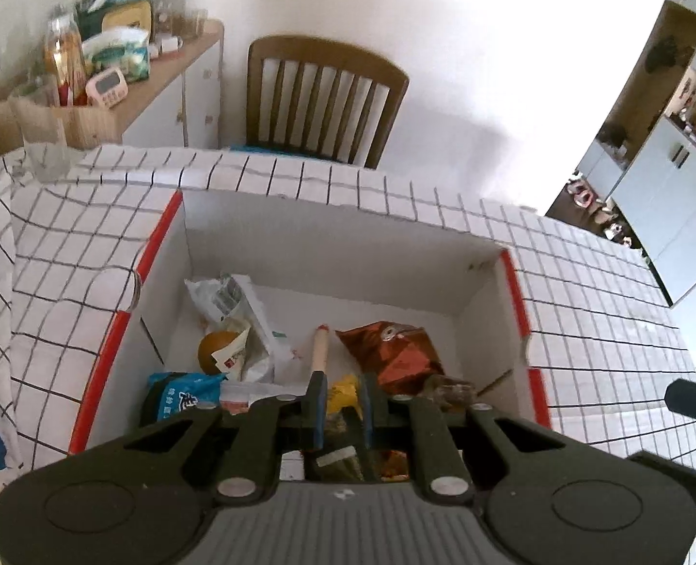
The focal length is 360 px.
Distance of the spot at (578,355) from the lens?
14.3 inches
Distance of the spot at (257,313) from the lens?
10.5 inches
Distance of the red-edged cardboard box at (164,242) from the lens?
8.9 inches
Distance of the spot at (330,461) from the lens?
7.8 inches
Distance of the spot at (87,131) from the lens?
15.0 inches
